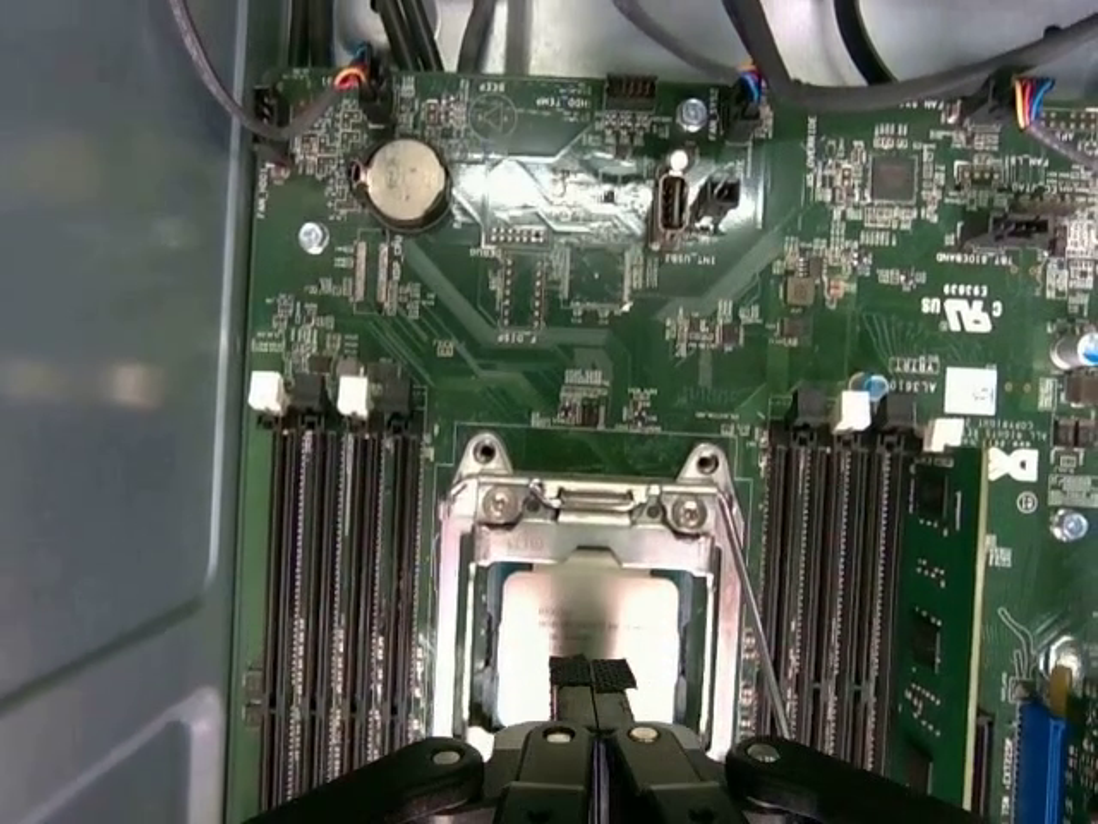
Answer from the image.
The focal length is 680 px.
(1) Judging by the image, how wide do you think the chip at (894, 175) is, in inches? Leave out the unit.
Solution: 0.4
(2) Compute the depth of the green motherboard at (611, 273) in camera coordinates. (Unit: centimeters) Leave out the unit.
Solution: 17.2
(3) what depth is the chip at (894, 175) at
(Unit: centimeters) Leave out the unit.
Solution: 17.1
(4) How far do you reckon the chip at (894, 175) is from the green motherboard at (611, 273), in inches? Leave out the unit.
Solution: 3.0
